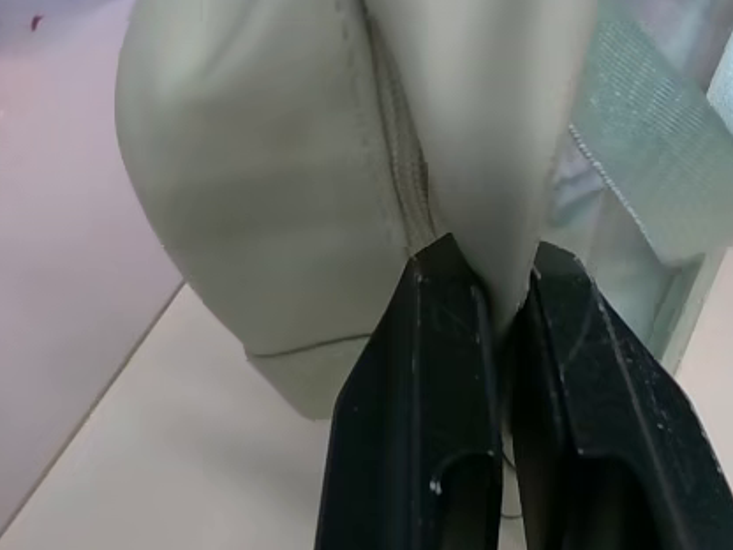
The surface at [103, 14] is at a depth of 15.9 in.
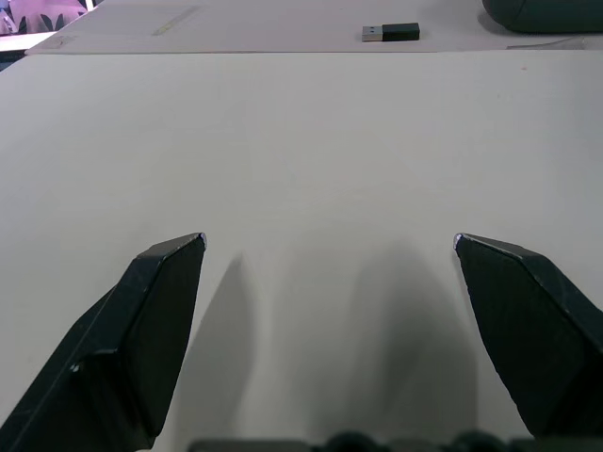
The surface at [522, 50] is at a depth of 8.1 in.
